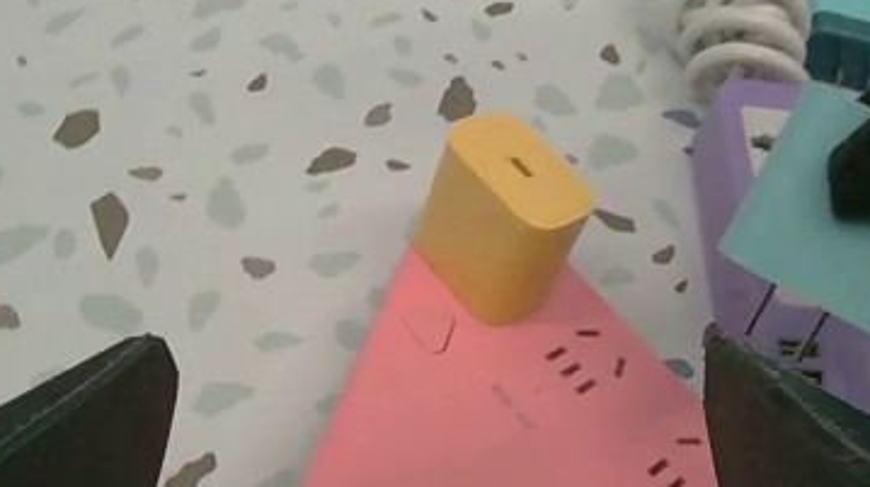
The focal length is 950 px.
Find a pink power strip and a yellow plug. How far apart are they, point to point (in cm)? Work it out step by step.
Pink power strip: pixel (507, 468), depth ≈ 23.6 cm
Yellow plug: pixel (507, 209), depth ≈ 24.4 cm
Offset in the image plane ≈ 6.5 cm
Depth offset = 24.4 − 23.6 = 0.8 cm
Straight-line distance = √(offset in the image plane² + depth offset²) = √(6.5² + 0.8²) = 6.5 cm
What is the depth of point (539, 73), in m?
0.388
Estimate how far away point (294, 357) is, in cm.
29.4
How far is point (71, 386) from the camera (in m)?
0.117
